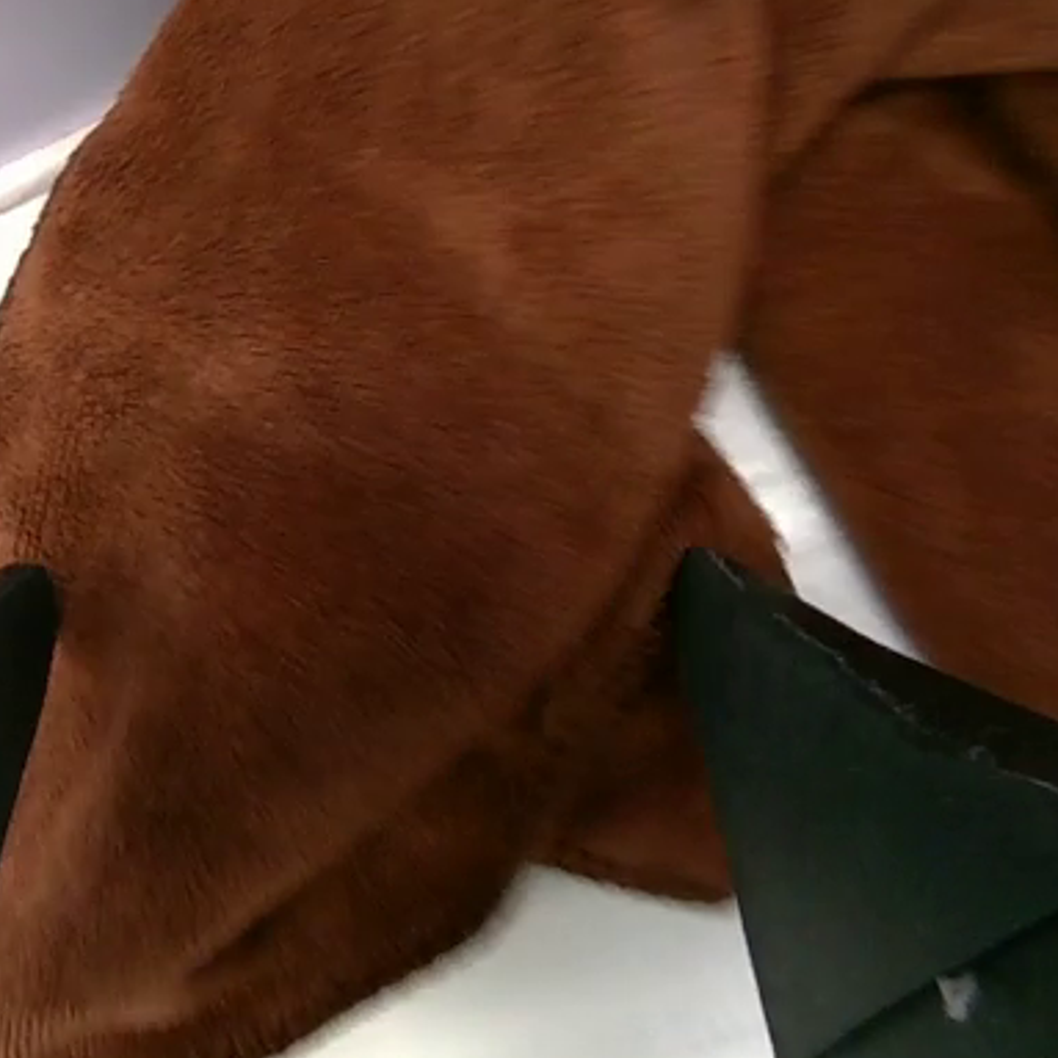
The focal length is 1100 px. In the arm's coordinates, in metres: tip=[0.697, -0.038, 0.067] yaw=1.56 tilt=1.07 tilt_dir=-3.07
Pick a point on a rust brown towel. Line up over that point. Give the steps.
Rust brown towel: at (396, 327)
Where the gripper would land: (362, 585)
Offset right in the image ~ 0.007 m
Offset up in the image ~ 0.033 m
Image right, in the arm's axes = (cos(yaw), sin(yaw)) = (cos(1.56), sin(1.56)) = (0.011, 1.000)
Image up, in the arm's axes = (-sin(yaw), cos(yaw)) = (-1.000, 0.011)
Move = offset right * image right + offset up * image up = 0.007 * (0.011, 1.000) + 0.033 * (-1.000, 0.011) = (-0.033, 0.007) m
Target = tip + move = (0.697, -0.038) + (-0.033, 0.007) = (0.664, -0.031) m
Length of the move = sqrt((-0.033)**2 + 0.007**2) = 0.034 m
Lined up before the move (within 0.02 m)? 0.034 >= 0.02, so no
